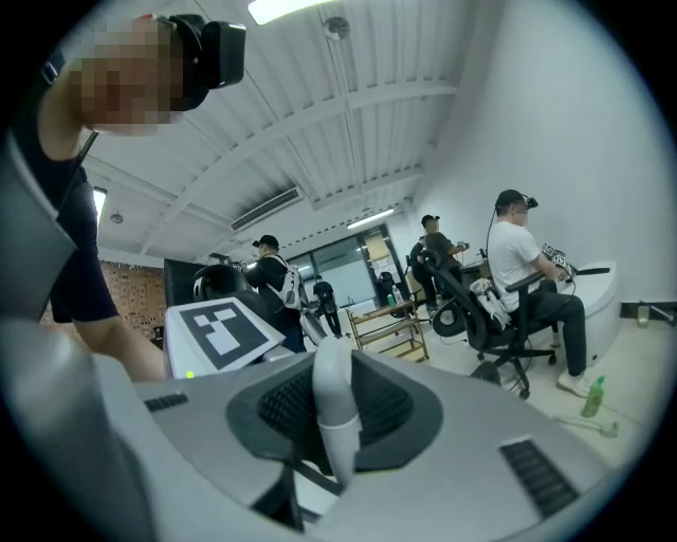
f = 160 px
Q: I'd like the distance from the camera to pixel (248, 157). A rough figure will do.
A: roughly 146 centimeters
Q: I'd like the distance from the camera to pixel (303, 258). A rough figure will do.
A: roughly 471 centimeters
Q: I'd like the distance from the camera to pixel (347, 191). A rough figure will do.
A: roughly 303 centimeters
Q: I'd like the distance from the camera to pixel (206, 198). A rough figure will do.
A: roughly 197 centimeters
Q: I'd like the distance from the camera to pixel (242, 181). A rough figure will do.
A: roughly 201 centimeters
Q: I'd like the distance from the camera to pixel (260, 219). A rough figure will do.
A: roughly 249 centimeters
